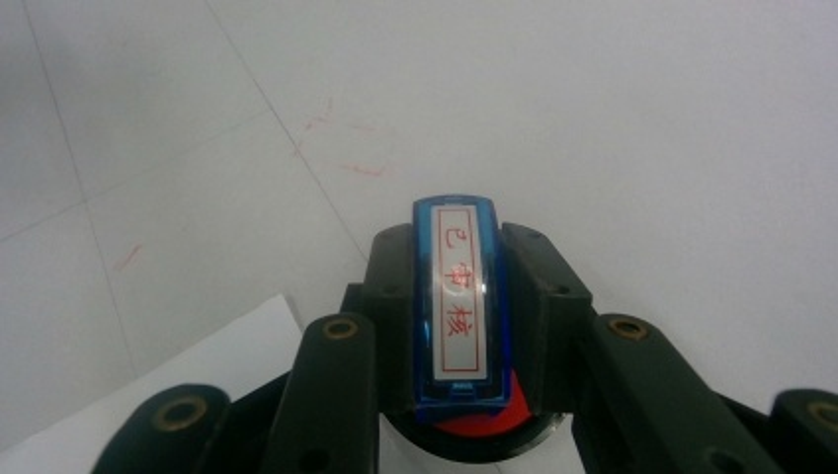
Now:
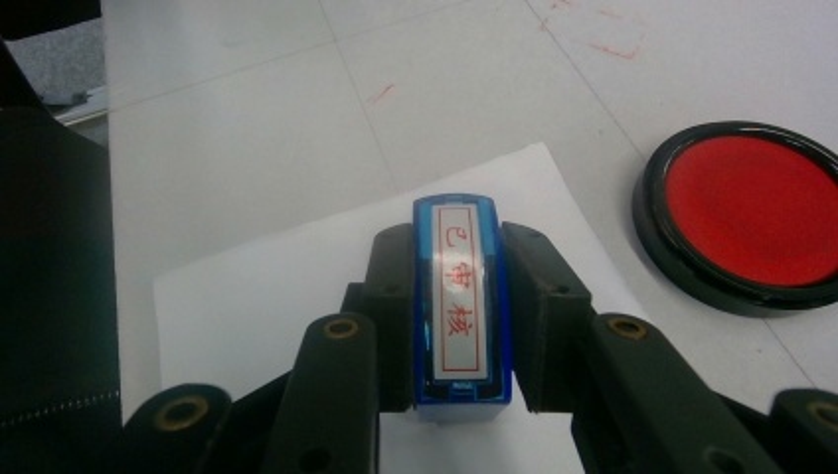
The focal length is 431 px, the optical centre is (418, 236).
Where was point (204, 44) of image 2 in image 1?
out of view
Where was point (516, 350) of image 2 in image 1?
on the gripper
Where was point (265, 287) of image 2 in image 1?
out of view
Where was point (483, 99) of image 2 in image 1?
[230, 248]
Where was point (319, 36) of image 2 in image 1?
[67, 198]
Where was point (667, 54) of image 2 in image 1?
[415, 164]
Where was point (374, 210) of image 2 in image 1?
[107, 404]
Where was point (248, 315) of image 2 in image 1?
out of view
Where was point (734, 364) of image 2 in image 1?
out of view
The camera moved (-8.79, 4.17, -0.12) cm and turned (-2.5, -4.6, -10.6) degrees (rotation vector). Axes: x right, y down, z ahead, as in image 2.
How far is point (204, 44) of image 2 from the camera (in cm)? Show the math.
Match in image 1: out of view, so can't triangulate
Estimated depth ≈ 20.5 cm
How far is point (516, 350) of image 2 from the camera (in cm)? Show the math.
Match in image 1: it moves with the camera, so can't triangulate
Estimated depth ≈ 8.2 cm
